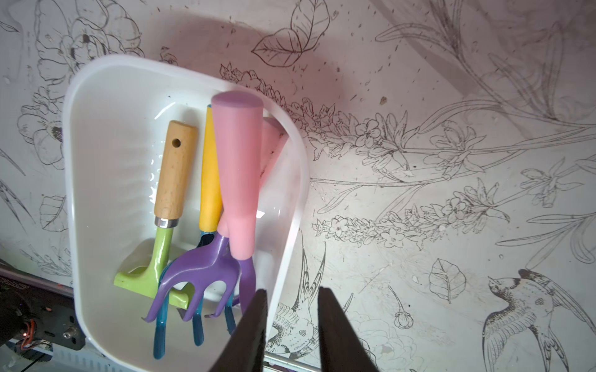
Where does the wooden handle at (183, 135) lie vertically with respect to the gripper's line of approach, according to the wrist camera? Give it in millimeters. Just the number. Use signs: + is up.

43

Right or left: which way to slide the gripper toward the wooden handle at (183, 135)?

left

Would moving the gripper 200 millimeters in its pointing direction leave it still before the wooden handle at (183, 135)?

No.

